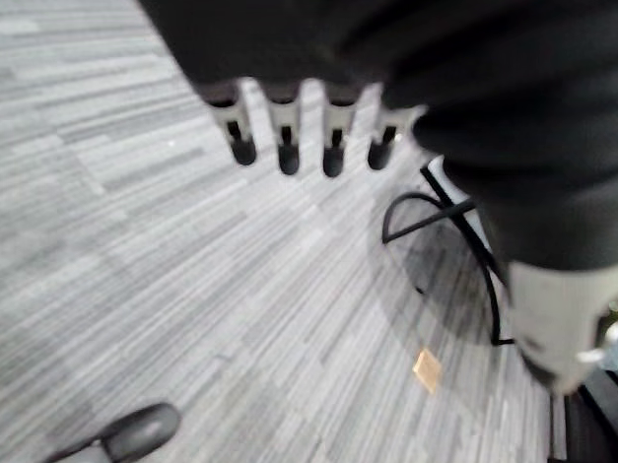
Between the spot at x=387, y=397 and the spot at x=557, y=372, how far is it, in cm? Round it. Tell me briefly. Approximately 73 cm.
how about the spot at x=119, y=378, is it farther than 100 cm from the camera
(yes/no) no
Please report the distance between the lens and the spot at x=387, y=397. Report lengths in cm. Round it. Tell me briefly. 79 cm, roughly.
